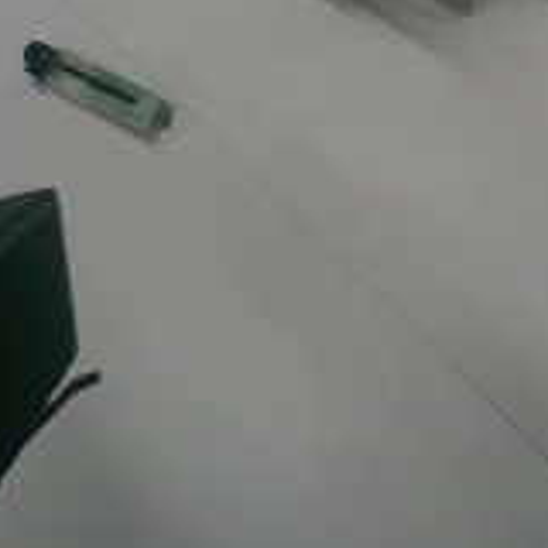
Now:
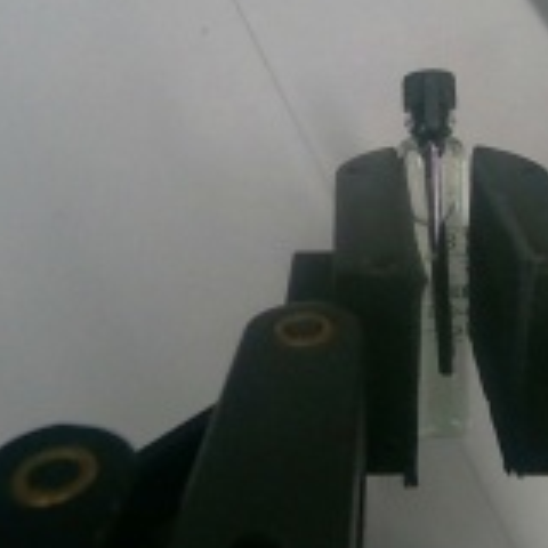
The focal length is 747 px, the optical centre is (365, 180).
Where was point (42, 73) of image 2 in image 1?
out of view
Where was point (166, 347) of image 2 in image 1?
[0, 136]
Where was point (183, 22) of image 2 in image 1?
out of view
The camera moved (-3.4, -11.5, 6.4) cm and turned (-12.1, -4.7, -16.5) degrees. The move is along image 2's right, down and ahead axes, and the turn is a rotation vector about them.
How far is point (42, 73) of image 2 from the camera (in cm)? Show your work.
Same point in image 1: out of view, so can't triangulate
Estimated depth ~ 16.6 cm
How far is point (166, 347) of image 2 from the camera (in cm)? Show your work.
Same point in image 1: (0, 136)
Lens distortion: small
Corrected for the turn = (0, 136) rotated by (12.1, 4.7, 16.5) degrees = (107, -117)
Shift in y = -117 - 347 = -464 px
Pixels from centre = -117 - 180 = -297 px
Depth = (focal length * move down - pixels from centre * move ahead) / shift = (747 * (-11.5) - (-297) * 6.4) / (-464) = (-8590.5 - (-1900.8)) / (-464) = -6689.7 / (-464) = 14.4 cm
